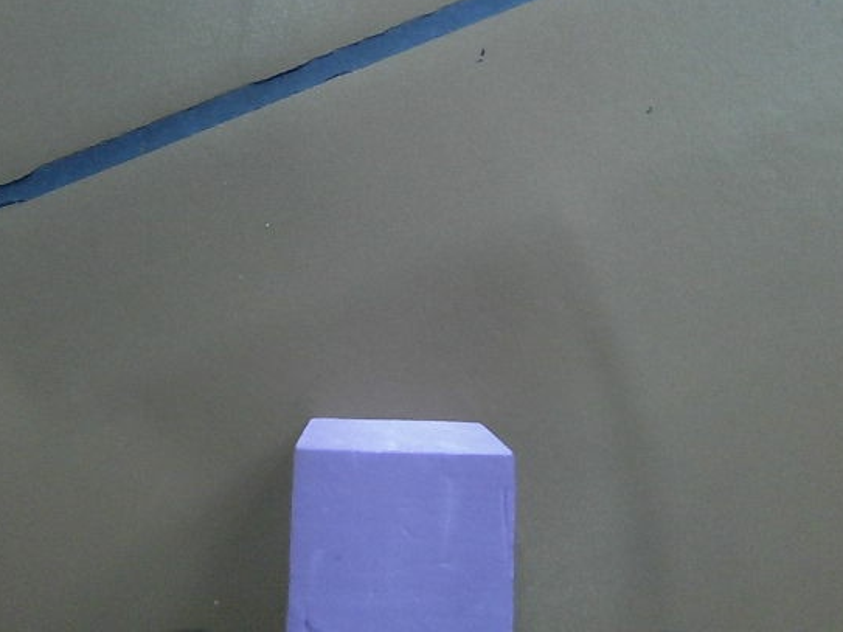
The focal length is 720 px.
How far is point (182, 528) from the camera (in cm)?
25.2
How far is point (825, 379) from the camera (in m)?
0.256
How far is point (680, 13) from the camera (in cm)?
26.8
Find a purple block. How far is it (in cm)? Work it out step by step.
Location: (402, 527)
Opposite edges: (292, 525), (512, 527)
Size in the image = √((512 − 292)² + (527 − 525)²) = 220 px
Physical size ≈ 5.9 cm
Depth = focal length × physical size ÷ size in the image = 720 × 5.9 ÷ 220 = 19.3 cm
